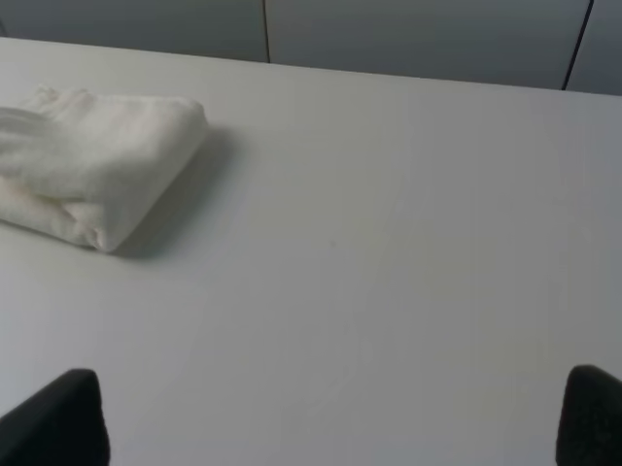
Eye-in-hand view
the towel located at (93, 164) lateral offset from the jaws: 17.5 cm left
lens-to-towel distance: 46.7 cm
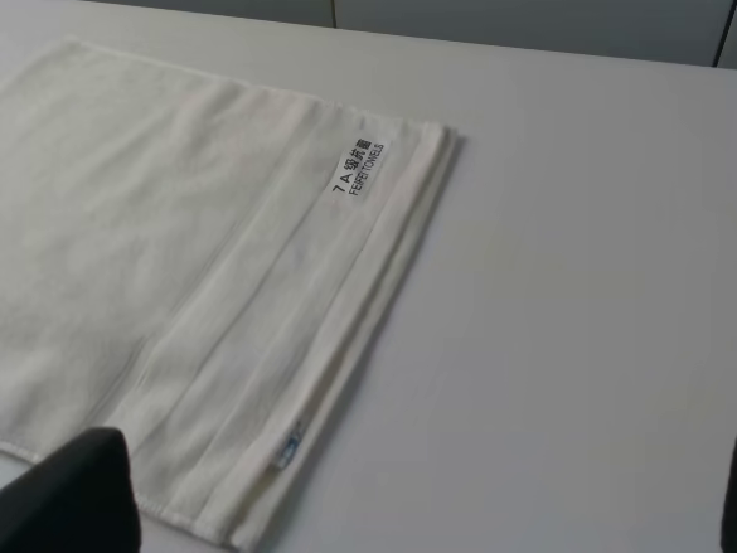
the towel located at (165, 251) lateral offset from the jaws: 15.7 cm left
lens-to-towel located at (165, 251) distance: 49.7 cm
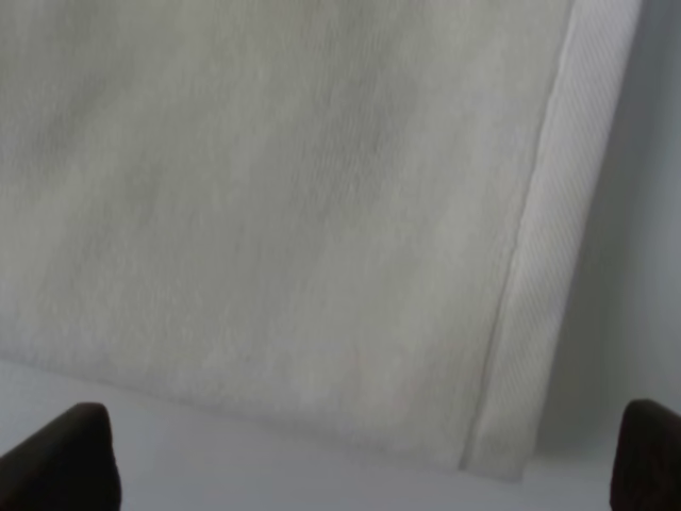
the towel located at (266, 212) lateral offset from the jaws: 2.8 cm left
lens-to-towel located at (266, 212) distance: 21.1 cm
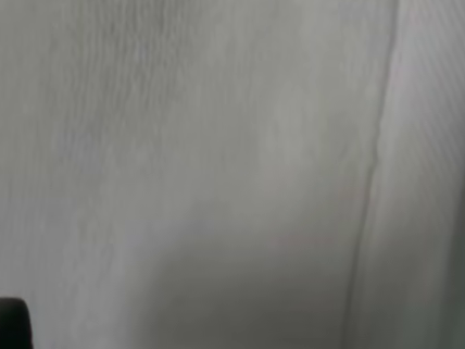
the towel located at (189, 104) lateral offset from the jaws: 2.1 cm left
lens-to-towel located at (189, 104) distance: 14.9 cm
